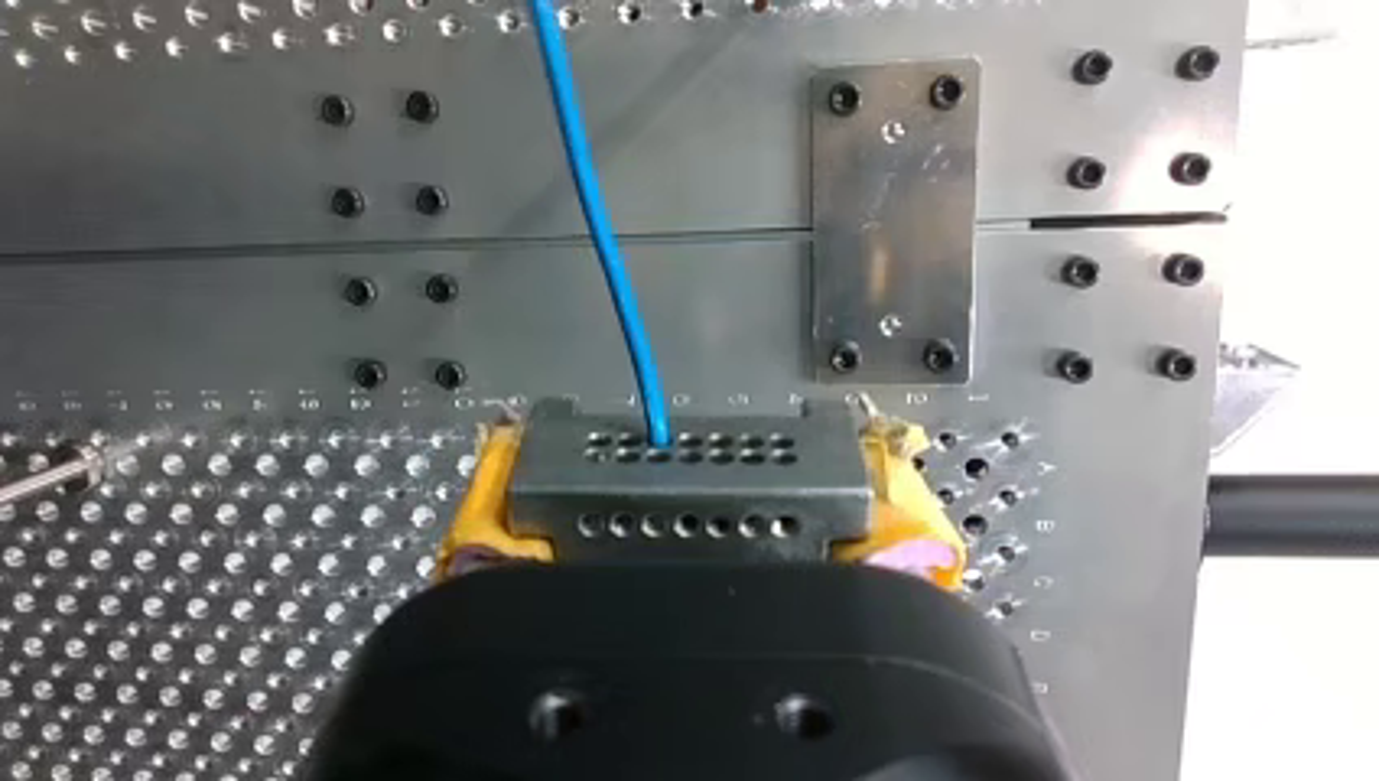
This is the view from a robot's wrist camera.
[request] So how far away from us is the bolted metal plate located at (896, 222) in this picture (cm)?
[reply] about 33.3 cm
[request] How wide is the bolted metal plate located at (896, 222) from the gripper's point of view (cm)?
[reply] about 5.4 cm
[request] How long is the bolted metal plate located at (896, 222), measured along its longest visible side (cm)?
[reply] about 10.7 cm
